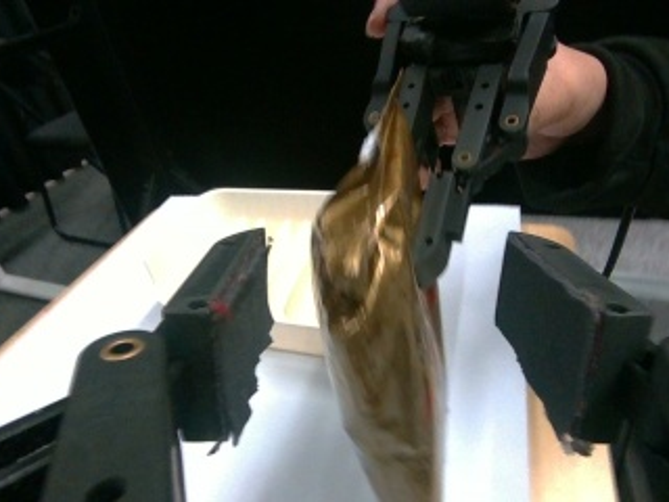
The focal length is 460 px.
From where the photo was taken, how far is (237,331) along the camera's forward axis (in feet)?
0.27

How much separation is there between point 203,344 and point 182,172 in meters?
1.44

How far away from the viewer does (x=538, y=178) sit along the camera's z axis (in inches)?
12.81

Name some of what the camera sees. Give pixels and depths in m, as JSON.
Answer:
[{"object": "bag", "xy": [375, 314], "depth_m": 0.133}, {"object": "tray", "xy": [258, 210], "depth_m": 0.489}]

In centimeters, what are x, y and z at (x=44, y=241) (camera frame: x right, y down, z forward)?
(-122.6, -4.0, 193.5)

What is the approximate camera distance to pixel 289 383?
1.271ft

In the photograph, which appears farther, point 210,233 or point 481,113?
point 210,233

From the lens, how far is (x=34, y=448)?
6.3 centimetres

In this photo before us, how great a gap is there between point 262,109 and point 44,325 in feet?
2.65

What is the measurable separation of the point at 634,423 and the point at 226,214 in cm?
46.3

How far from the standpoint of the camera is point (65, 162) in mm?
2416

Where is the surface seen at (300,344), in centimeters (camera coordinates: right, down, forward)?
(-3.0, 8.1, 39.6)

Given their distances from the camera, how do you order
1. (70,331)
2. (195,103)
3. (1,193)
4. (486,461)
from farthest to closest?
1. (1,193)
2. (195,103)
3. (70,331)
4. (486,461)

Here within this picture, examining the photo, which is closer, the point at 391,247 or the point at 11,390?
the point at 391,247

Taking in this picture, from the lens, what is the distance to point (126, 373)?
2.51 inches

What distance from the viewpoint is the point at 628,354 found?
0.07 metres

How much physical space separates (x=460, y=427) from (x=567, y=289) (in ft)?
0.94

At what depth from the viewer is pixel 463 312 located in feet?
1.40
